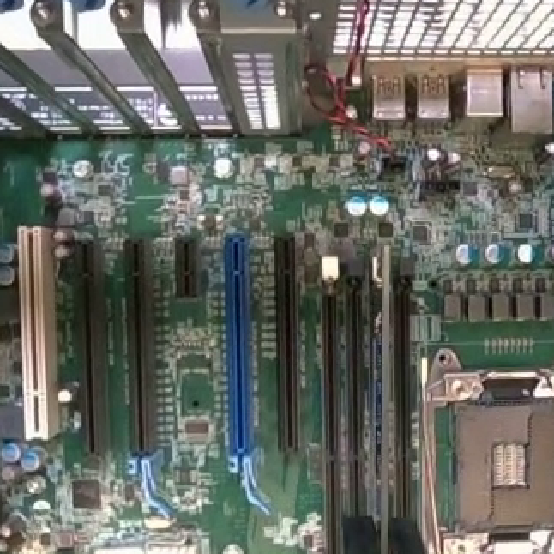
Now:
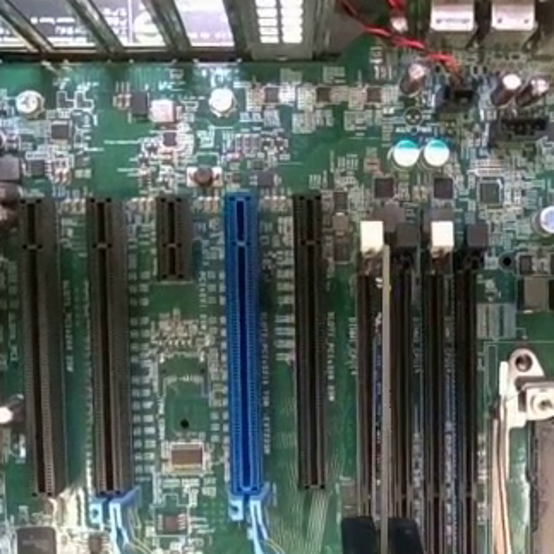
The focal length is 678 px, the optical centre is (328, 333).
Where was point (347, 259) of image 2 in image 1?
[314, 283]
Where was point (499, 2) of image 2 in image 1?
[423, 98]
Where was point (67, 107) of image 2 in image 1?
[109, 172]
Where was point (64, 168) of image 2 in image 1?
[107, 217]
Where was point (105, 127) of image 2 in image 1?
[137, 187]
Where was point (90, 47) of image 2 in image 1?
[126, 129]
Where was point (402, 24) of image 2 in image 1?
[353, 113]
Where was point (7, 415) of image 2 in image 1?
[68, 397]
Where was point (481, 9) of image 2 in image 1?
[410, 101]
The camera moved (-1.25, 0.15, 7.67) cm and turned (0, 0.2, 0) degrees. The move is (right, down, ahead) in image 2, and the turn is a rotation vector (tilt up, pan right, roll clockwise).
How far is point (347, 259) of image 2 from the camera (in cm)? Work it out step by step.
Same point in image 1: (314, 283)
Lens distortion: small
With the camera's turn undone = (314, 283) rotated by (0, -0.2, 0) degrees = (312, 283)
Parallax in x = 312 - 347 = -35 px
Pixels from centre = 312 - 328 = -16 px
Depth = (focal length * move right - pixels from centre * move ahead) / parallax = (678 * (-1.25) - (-16) * 7.67) / (-35) = (-847.5 - (-122.72)) / (-35) = -724.78 / (-35) = 20.7 cm
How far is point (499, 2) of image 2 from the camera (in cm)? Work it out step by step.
Same point in image 1: (423, 98)
Lens distortion: small
With the camera's turn undone = (423, 98) rotated by (0, -0.2, 0) degrees = (421, 98)
Parallax in y = 98 - 2 = 96 px
Pixels from centre = 98 - 333 = -235 px
Depth = (focal length * move down - pixels from centre * move ahead) / parallax = (678 * 0.15 - (-235) * 7.67) / 96 = (101.7 - (-1802.45)) / 96 = 1904.15 / 96 = 19.8 cm
